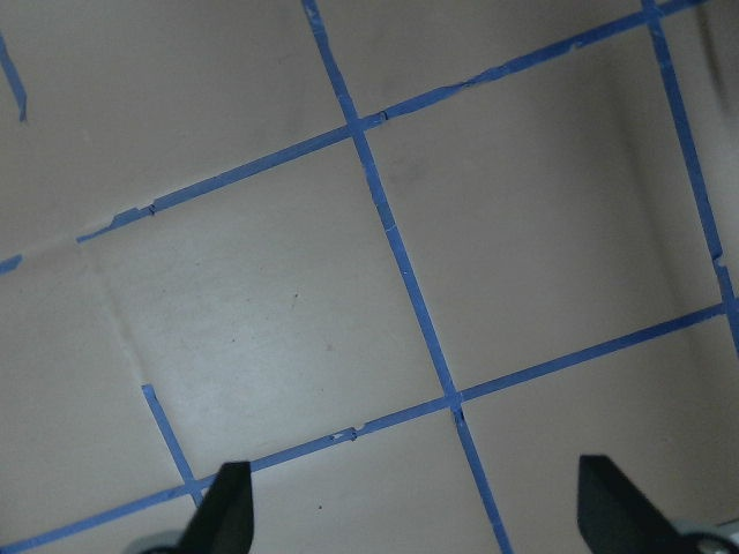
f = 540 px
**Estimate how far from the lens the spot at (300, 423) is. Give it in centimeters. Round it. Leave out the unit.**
47

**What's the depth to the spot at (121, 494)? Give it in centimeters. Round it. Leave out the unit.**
49

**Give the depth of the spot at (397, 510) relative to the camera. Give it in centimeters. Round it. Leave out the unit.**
48

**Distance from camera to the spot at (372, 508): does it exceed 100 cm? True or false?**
False

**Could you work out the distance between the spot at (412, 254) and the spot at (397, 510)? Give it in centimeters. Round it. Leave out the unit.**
23

